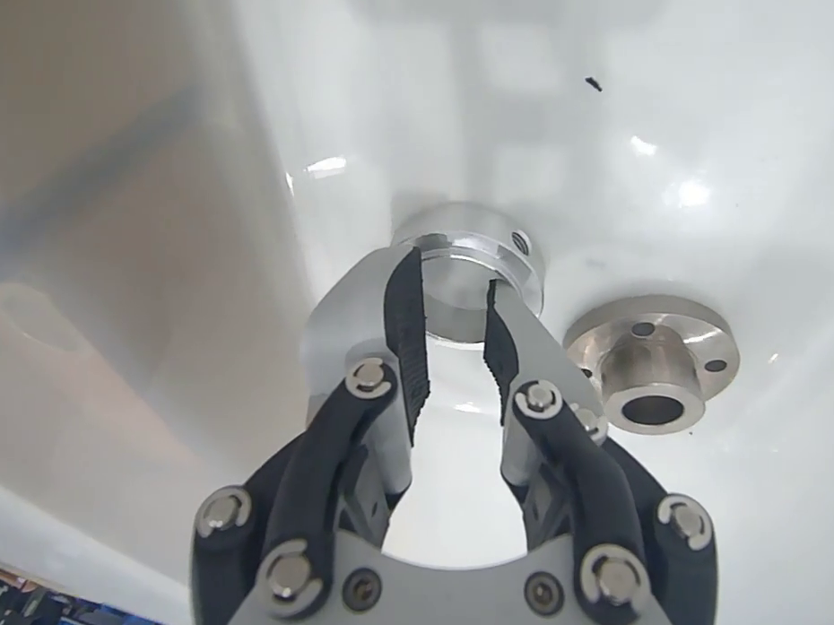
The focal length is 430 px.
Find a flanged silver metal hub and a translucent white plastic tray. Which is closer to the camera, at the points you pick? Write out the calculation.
Flanged silver metal hub: pixel (655, 369), depth: about 12.7 cm
Translucent white plastic tray: pixel (790, 82), depth: about 8.7 cm
Comparison: 8.7 < 12.7
Answer: translucent white plastic tray
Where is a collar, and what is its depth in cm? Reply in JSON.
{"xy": [471, 233], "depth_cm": 11.8}
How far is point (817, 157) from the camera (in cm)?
9.6
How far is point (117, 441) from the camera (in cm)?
8.9
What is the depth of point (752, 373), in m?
0.149
